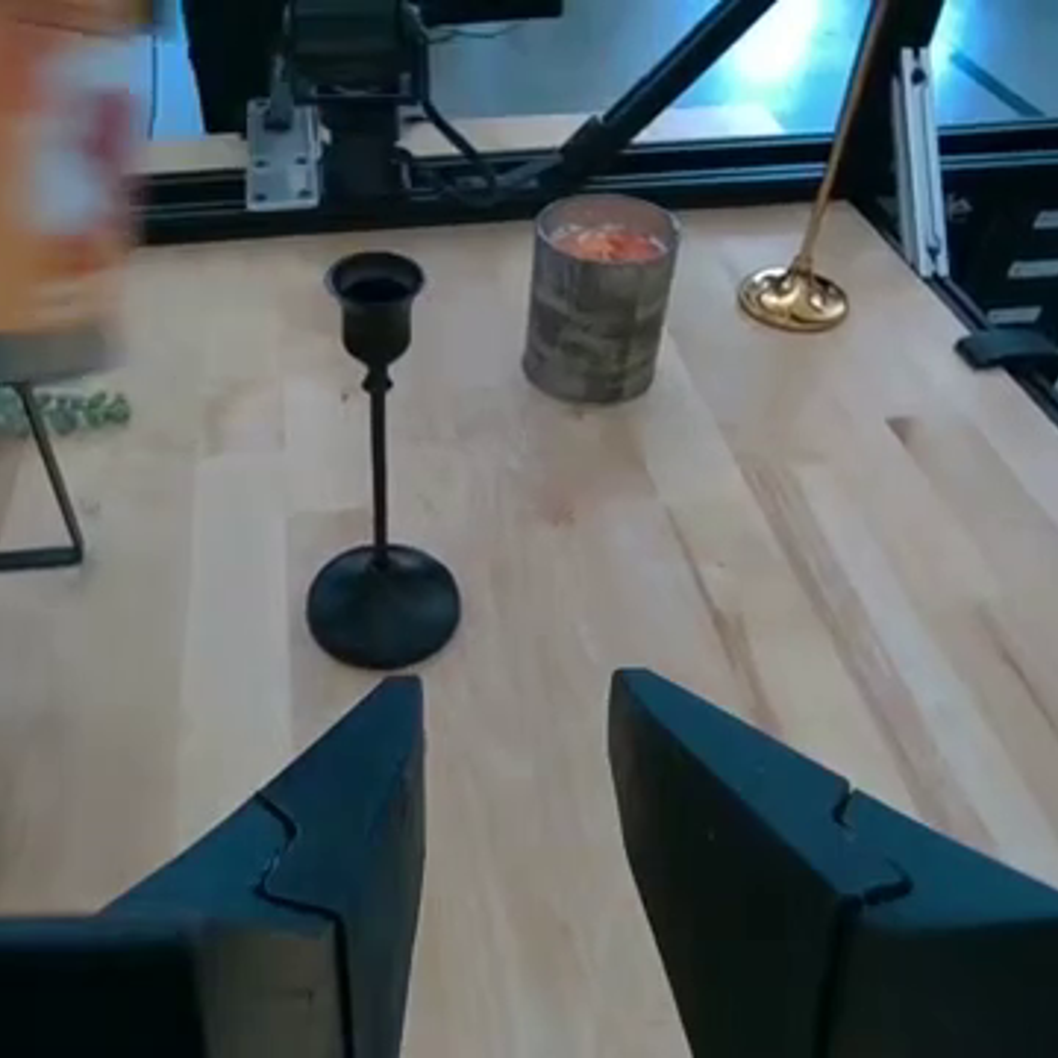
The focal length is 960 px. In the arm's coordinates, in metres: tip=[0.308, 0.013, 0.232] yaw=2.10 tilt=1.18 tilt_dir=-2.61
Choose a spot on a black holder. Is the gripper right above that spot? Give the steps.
Black holder: pixel (383, 598)
Going straight down, the gripper lands: below the picture
Offset right in the picture ≈ -0.031 m
Offset up in the picture ≈ 0.227 m
Picture right, in the arm's axes = (cos(yaw), sin(yaw)) = (cos(2.10), sin(2.10)) = (-0.505, 0.863)
Picture up, in the arm's axes = (-sin(yaw), cos(yaw)) = (-0.863, -0.505)
Move = offset right × picture right + offset up × picture up = -0.031 × (-0.505, 0.863) + 0.227 × (-0.863, -0.505) = (-0.180, -0.141) m
Goal = tip + move = (0.308, 0.013) + (-0.180, -0.141) = (0.128, -0.128) m
Length of the move = √((-0.180)² + (-0.141)²) = 0.229 m
Lined up (within 0.02 m)? 0.229 ≥ 0.02, so no
